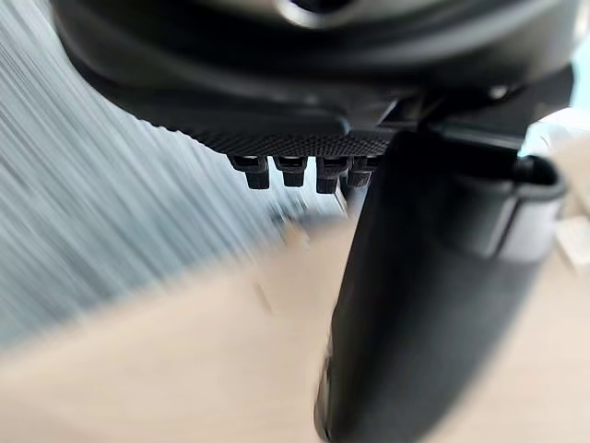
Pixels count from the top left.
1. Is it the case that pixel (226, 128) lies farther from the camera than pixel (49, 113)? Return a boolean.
False
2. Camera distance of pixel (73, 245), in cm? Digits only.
68.3
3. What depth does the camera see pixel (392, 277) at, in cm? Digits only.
5.1
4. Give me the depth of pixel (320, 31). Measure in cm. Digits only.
4.1
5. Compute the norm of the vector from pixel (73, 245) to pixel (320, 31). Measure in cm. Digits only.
87.1
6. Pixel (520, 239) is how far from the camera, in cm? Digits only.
4.3
